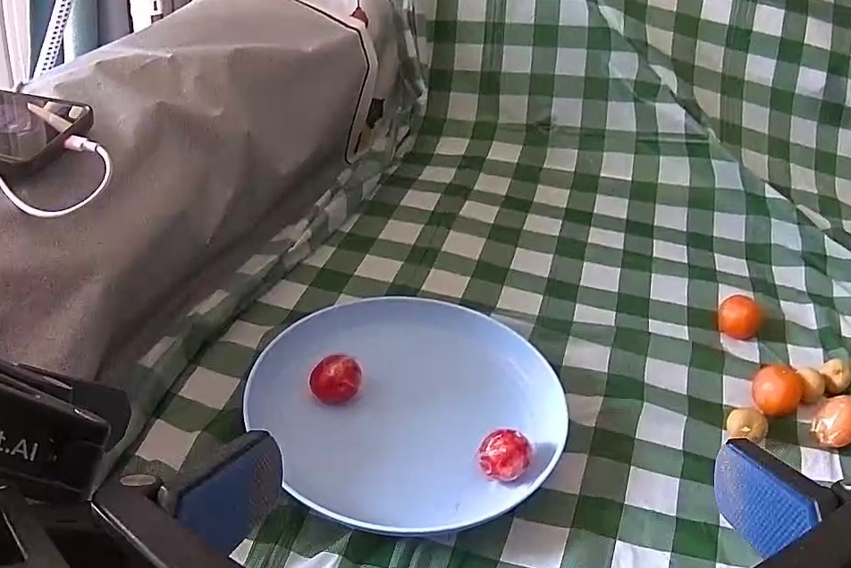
(1) Hey, how wide's the light blue plate?
Solution: 194 millimetres.
(2) Tell which is farther away: the cloth at x=711, y=56 or the light blue plate.
Solution: The cloth.
